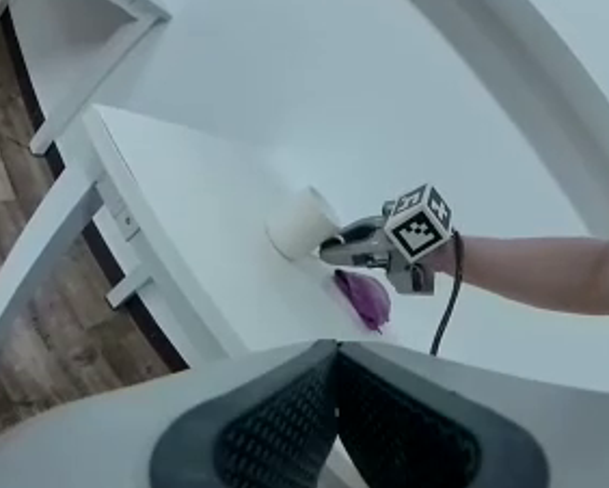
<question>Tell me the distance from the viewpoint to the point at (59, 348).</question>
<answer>0.794 m</answer>
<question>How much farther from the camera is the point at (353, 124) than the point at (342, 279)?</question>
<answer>0.172 m</answer>
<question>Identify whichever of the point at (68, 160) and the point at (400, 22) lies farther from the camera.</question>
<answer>the point at (68, 160)</answer>
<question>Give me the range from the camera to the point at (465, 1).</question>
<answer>0.647 m</answer>
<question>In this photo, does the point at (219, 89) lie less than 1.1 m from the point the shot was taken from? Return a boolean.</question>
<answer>true</answer>
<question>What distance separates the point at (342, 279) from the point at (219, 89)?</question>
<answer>0.638 m</answer>
